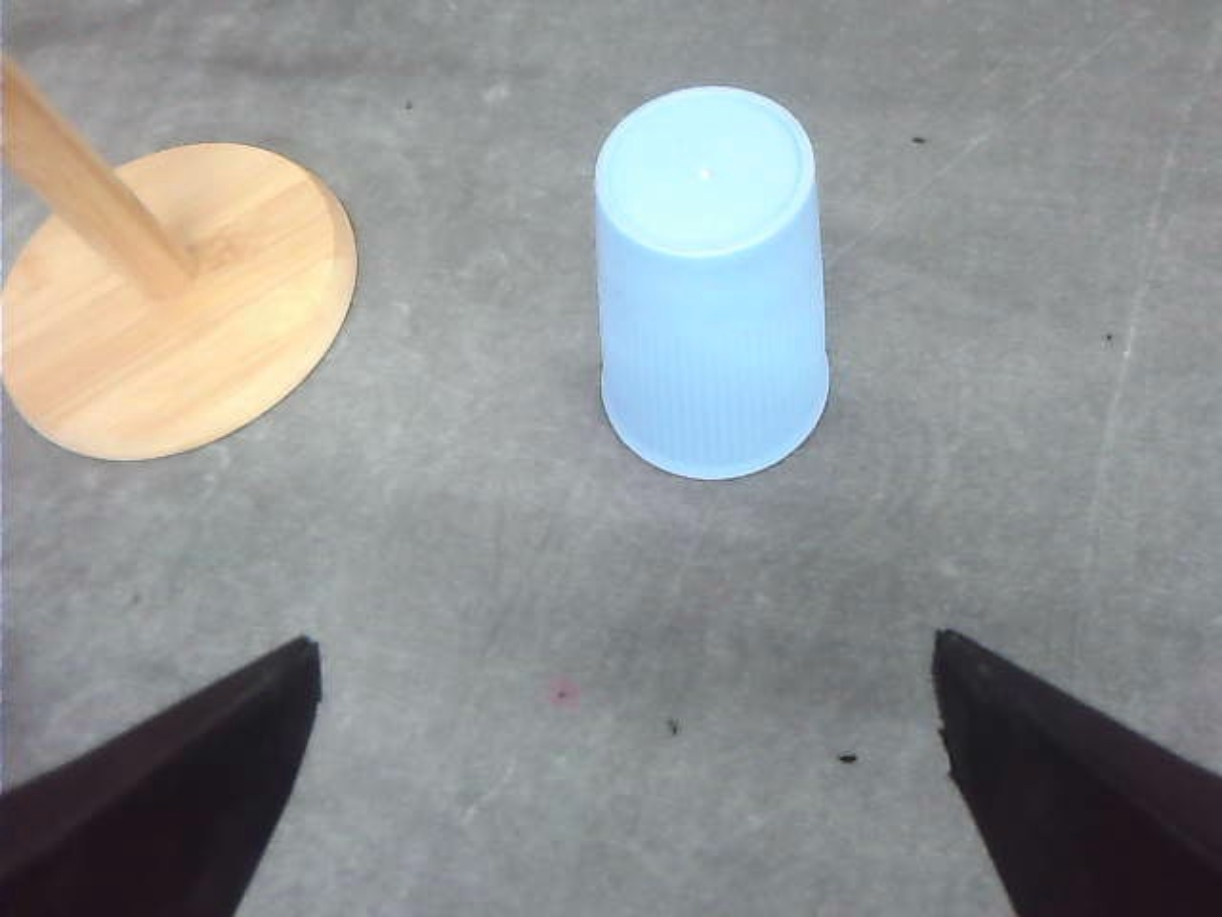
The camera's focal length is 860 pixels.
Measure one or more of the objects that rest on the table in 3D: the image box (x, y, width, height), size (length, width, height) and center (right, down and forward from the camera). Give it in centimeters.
- light blue plastic cup: [596, 86, 233, 394]; [6.8, 6.8, 10.9]; [2.8, -4.2, 26.7] cm

